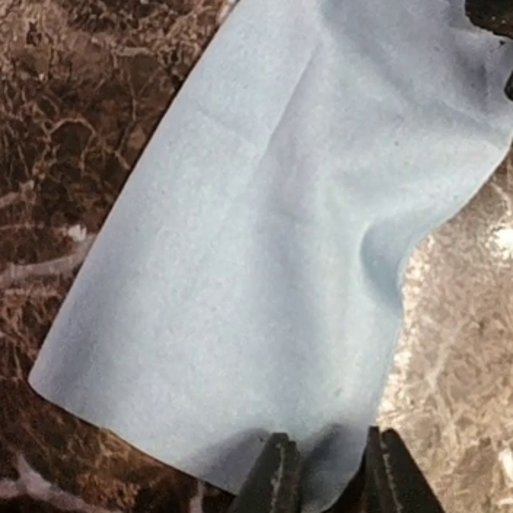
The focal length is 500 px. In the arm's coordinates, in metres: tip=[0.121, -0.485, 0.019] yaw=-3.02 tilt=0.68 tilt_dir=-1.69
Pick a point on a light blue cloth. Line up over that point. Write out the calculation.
Light blue cloth: at (229, 315)
Going straight down, the gripper lands at: (329, 443)
Offset right in the image ~ -0.022 m
Offset up in the image ~ 0.029 m
Image right, in the arm's axes = (cos(yaw), sin(yaw)) = (cos(-3.02), sin(-3.02)) = (-0.993, -0.121)
Image up, in the arm's axes = (-sin(yaw), cos(yaw)) = (0.121, -0.993)
Move = offset right * image right + offset up * image up = -0.022 * (-0.993, -0.121) + 0.029 * (0.121, -0.993) = (0.025, -0.026) m
New position = tip + move = (0.121, -0.485) + (0.025, -0.026) = (0.146, -0.511) m
Length of the move = sqrt(0.025**2 + (-0.026)**2) = 0.036 m
Lined up before moving (within 0.02 m)? 0.036 >= 0.02, so no
